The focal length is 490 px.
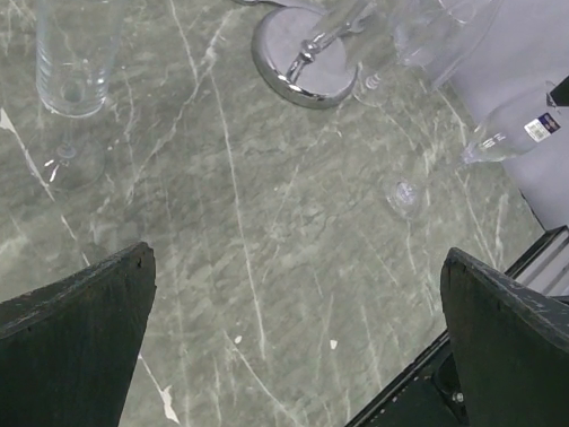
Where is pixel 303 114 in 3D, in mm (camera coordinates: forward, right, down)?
(611, 24, -124)

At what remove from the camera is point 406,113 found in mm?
694

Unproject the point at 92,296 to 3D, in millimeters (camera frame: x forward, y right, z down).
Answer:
(111, -42, 18)

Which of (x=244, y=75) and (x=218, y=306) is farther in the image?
(x=244, y=75)

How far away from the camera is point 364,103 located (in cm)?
66.4

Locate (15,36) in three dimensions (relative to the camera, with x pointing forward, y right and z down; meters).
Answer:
(0.491, -0.265, -0.175)

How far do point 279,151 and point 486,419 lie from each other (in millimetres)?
487

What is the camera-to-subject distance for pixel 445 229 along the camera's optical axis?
0.65m

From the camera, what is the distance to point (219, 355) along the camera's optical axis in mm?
471

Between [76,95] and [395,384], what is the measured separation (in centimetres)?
43.7

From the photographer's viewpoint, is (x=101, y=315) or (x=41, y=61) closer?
(x=101, y=315)

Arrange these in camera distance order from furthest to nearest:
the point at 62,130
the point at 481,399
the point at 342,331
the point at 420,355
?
the point at 420,355, the point at 342,331, the point at 62,130, the point at 481,399

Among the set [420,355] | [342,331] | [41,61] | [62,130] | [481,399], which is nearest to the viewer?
[481,399]

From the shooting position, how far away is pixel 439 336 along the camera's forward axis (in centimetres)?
58.6

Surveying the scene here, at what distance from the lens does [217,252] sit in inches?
19.83

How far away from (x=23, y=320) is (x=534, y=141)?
510 millimetres

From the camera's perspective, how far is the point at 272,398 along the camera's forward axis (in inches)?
18.82

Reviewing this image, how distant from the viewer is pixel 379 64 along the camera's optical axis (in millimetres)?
706

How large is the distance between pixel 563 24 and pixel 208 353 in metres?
0.63

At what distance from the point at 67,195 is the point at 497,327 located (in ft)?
1.44

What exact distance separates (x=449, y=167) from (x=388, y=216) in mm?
151

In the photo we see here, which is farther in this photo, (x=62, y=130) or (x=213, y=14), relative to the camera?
(x=213, y=14)

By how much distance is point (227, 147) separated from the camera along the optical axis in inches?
21.65
